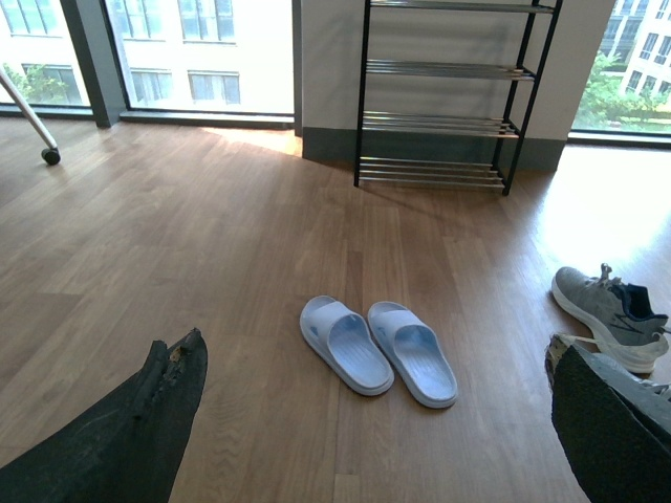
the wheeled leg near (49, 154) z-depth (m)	1.50
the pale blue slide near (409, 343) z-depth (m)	0.77
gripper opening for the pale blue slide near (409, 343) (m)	0.09
